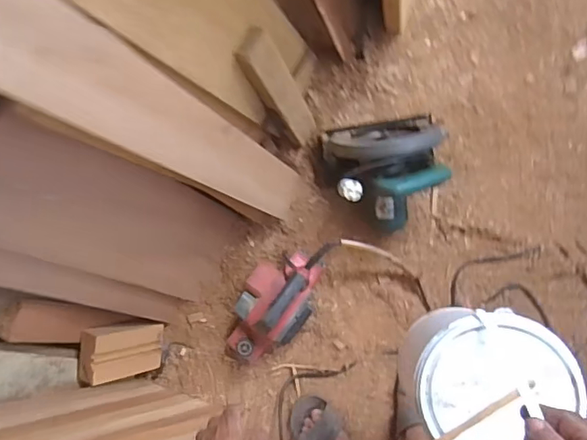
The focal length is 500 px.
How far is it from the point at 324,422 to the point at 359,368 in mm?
136

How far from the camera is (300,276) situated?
1.049 metres

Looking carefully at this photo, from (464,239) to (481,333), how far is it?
0.565m

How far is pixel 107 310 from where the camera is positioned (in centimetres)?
105.2

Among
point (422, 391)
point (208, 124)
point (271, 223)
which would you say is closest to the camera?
point (422, 391)

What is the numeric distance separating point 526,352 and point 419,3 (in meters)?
0.838

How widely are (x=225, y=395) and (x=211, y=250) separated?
0.339 metres

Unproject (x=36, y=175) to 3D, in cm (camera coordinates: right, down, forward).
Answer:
(-39.5, -6.8, 74.4)

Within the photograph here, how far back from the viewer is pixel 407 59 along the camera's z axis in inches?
44.64

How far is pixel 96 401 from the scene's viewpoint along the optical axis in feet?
3.245

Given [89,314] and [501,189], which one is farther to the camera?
[501,189]

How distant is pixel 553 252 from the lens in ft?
3.673

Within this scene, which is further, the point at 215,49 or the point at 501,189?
the point at 501,189

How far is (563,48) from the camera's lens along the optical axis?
3.688 ft

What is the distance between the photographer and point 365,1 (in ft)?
3.437

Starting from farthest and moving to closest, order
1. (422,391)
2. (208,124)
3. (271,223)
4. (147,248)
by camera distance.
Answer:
(271,223) > (147,248) > (208,124) > (422,391)

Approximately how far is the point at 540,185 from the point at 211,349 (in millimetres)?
818

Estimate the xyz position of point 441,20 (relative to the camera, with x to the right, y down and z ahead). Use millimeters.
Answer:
(327, -443, 1138)

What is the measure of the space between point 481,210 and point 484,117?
0.207 metres

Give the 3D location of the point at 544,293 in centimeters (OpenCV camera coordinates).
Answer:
(53.8, 15.9, 111.8)

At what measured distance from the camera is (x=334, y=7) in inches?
39.79

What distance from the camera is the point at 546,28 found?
1127 millimetres

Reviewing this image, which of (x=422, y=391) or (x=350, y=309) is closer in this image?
(x=422, y=391)
